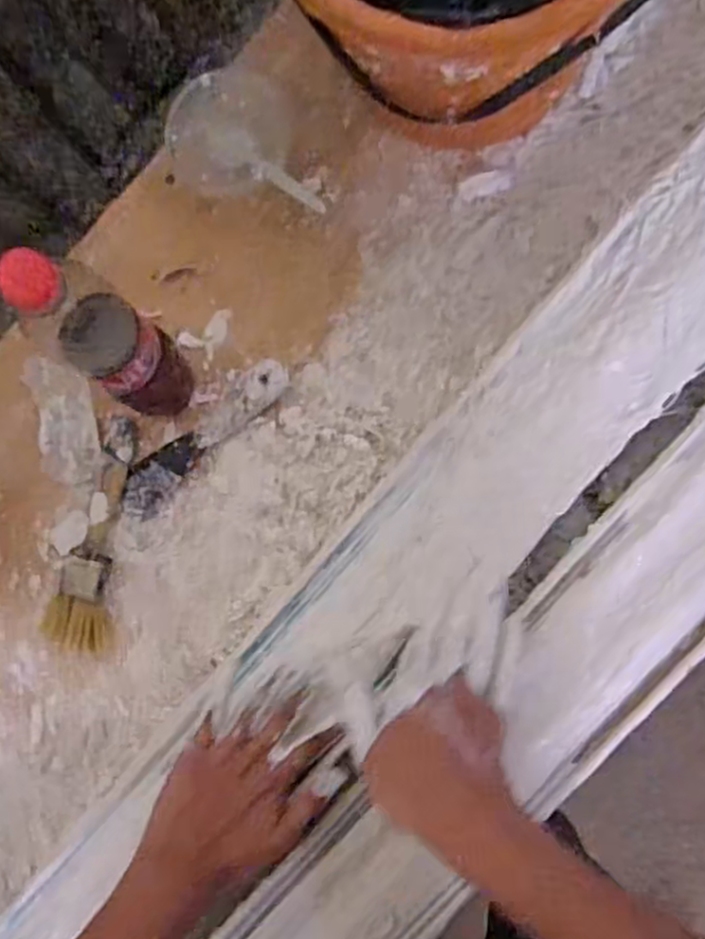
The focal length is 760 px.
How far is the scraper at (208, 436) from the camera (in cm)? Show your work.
Edge pixels: (121, 506), (283, 367)
True size across the view ≈ 17.9 cm
Size in pixels = sqrt((283 - 121)^2 + (506 - 367)^2) = 213 px
Distance = focal length * true size / size in pixels = 760 * 17.9 / 213 = 63.9 cm
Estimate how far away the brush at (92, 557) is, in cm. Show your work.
Edge pixels: (107, 418), (74, 652)
True size across the view ≈ 20.2 cm
Size in pixels = sqrt((107 - 74)^2 + (652 - 418)^2) = 236 px
Distance = focal length * true size / size in pixels = 760 * 20.2 / 236 = 65.1 cm
